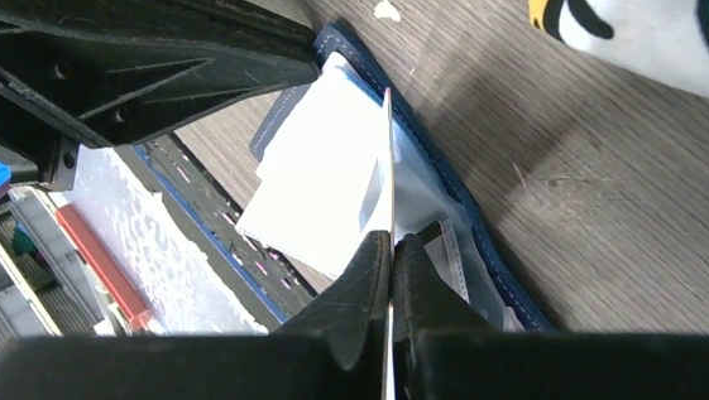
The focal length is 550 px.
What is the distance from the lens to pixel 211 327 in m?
0.55

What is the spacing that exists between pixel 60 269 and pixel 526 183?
4.21m

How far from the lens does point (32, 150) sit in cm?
18.8

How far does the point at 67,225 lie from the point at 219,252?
1.654 feet

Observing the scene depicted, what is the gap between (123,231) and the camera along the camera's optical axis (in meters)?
0.63

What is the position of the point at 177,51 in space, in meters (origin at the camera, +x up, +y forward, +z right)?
(0.047, 0.175, -0.055)

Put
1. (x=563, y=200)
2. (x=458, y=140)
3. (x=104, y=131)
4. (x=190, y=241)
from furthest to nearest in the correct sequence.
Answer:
1. (x=190, y=241)
2. (x=104, y=131)
3. (x=458, y=140)
4. (x=563, y=200)

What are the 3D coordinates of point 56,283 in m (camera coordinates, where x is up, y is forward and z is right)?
(-0.556, 3.862, -1.992)

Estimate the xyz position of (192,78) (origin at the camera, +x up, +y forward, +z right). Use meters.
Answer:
(0.042, 0.191, -0.055)

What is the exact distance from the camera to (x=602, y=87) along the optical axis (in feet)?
0.41

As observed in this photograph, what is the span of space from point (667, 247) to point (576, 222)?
0.082ft

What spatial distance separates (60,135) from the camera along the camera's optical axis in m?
0.19

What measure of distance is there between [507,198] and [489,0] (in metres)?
0.06

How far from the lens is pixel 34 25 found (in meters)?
0.14

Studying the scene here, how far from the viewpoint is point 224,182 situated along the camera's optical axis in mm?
339

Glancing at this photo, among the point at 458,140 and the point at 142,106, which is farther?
the point at 142,106

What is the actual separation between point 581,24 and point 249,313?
1.222ft

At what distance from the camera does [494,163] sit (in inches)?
6.40

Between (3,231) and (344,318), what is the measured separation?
14.957 ft

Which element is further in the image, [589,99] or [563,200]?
[563,200]

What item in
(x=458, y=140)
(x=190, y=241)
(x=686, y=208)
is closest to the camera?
(x=686, y=208)

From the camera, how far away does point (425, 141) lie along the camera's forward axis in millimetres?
178
